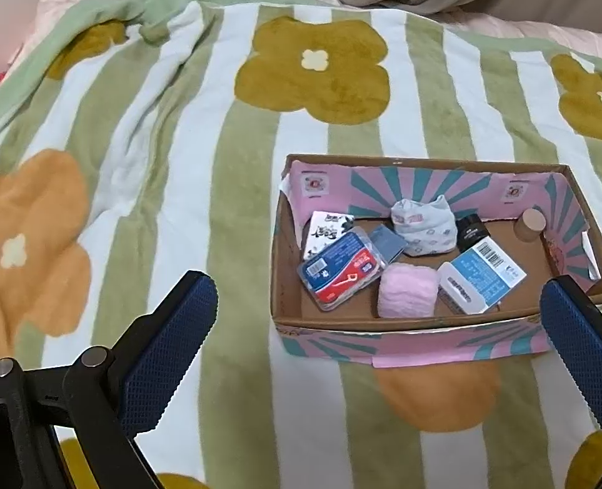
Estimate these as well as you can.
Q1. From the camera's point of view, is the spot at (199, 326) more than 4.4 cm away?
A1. Yep

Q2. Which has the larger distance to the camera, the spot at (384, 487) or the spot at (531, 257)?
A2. spot at (531, 257)

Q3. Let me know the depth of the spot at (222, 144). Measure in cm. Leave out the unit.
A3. 46.6

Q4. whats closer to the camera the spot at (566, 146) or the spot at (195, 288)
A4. spot at (195, 288)

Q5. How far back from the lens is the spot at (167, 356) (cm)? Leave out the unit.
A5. 9.0

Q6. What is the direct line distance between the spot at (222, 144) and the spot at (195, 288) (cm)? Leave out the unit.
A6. 39.2

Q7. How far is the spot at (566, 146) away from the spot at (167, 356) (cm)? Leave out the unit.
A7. 60.1

